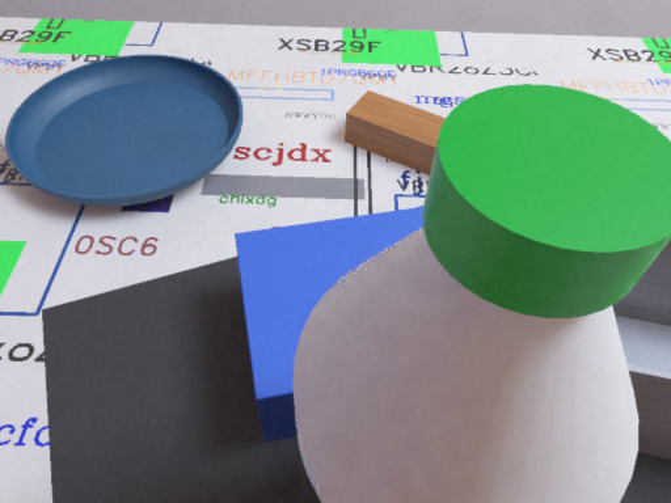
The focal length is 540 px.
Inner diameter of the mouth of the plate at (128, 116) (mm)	140
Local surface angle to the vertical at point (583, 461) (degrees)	29
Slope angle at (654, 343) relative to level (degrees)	0
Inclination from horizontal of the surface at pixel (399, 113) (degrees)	0
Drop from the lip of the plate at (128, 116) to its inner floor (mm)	15
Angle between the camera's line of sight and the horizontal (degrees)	51
